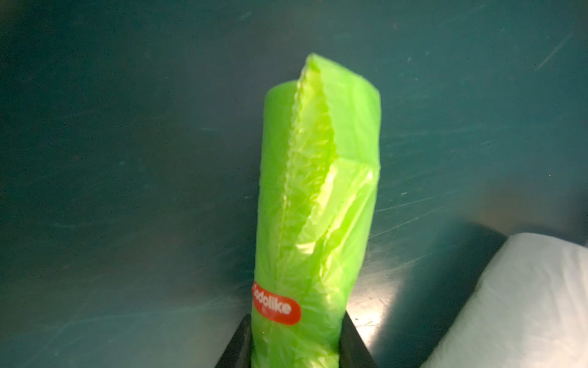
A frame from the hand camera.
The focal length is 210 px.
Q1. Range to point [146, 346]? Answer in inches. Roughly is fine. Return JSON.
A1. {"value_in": 4}

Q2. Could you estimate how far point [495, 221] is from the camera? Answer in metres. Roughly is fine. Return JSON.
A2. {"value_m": 0.12}

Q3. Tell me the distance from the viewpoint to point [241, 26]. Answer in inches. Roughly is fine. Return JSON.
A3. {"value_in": 4}

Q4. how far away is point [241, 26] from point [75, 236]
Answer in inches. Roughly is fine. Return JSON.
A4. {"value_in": 5}

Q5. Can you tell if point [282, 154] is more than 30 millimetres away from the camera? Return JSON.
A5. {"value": true}

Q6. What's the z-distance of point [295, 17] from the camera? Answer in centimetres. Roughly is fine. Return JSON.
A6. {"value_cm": 10}

